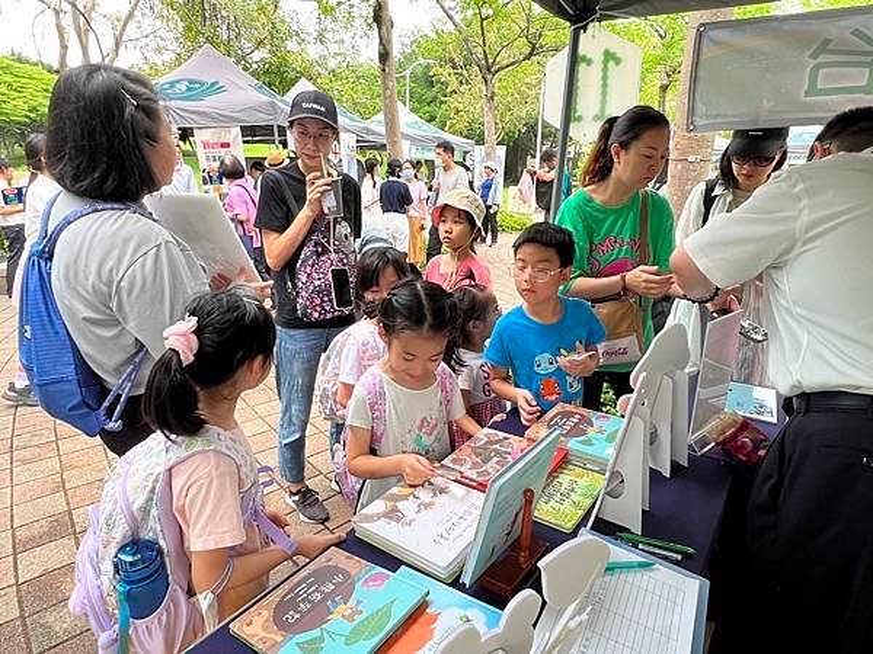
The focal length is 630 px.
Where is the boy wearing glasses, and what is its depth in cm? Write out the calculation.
Location: (543, 329)
Endpoints: (534, 422), (549, 223)
Span in the image = sqrt((549 - 534)^2 + (422 - 223)^2) = 200 px
Real span: about 55.5 cm
Depth = focal length * real span / span in the image = 630 * 55.5 / 200 = 174.8 cm
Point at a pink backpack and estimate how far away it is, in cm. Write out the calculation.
Location: (379, 426)
Endpoints: (336, 480), (440, 364)
Span in the image = sqrt((440 - 336)^2 + (480 - 364)^2) = 156 px
Real span: about 37.5 cm
Depth = focal length * real span / span in the image = 630 * 37.5 / 156 = 151.4 cm
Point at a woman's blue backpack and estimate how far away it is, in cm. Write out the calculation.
Location: (57, 342)
Endpoints: (48, 202), (80, 429)
Span in the image = sqrt((80 - 48)^2 + (429 - 202)^2) = 229 px
Real span: about 48.2 cm
Depth = focal length * real span / span in the image = 630 * 48.2 / 229 = 132.6 cm
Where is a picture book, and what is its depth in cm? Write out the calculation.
Location: (508, 506)
Endpoints: (463, 583), (553, 429)
Span in the image = sqrt((553 - 463)^2 + (583 - 429)^2) = 178 px
Real span: about 28.8 cm
Depth = focal length * real span / span in the image = 630 * 28.8 / 178 = 101.9 cm
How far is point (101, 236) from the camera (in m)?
1.266
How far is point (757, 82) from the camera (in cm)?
189.1
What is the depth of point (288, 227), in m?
1.975
